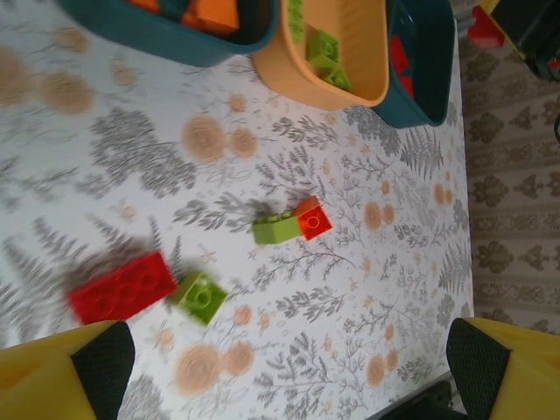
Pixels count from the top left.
(1) Rotate this image 180 degrees: would the orange lego at column 214, row 17 then appear higher than the red lego at column 119, row 293?
Solution: No
(2) When packing items in order from the camera's right side to its left side, would the gripper be packed before the green lego at column 199, row 297?
Solution: Yes
(3) Looking through the camera, which side of the orange lego at column 214, row 17 does the red lego at column 119, row 293 not sit on, left or right?
Solution: Right
(4) After mirroring the image left-to-right, is the red lego at column 119, row 293 on the right or left side?
Solution: Right
